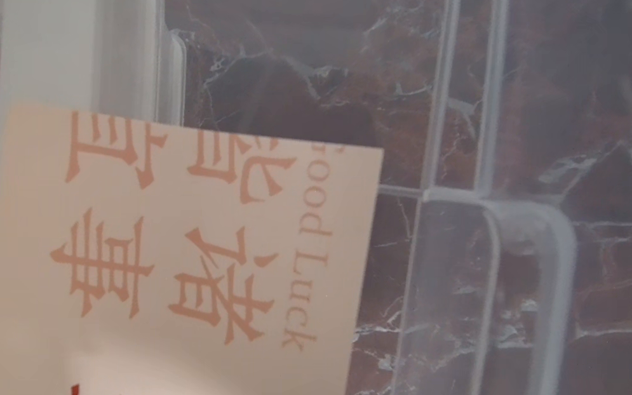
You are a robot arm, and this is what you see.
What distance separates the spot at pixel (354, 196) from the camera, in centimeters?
10.5 centimeters
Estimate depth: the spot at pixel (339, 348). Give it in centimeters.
10.5 centimeters
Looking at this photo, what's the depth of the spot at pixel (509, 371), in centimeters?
26.9 centimeters
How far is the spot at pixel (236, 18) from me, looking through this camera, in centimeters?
25.1 centimeters
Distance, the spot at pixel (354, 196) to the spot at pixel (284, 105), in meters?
0.159 meters
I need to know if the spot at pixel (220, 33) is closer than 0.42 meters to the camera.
yes
